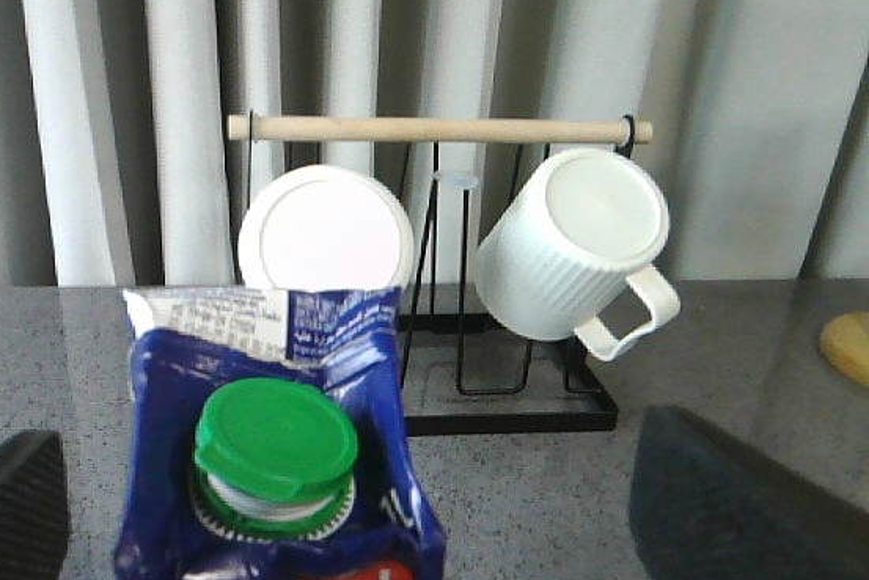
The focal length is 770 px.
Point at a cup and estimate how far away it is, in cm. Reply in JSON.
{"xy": [580, 236], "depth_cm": 39.4}
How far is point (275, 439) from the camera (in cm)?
14.4
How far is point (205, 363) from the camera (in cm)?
16.3
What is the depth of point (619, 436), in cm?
47.0
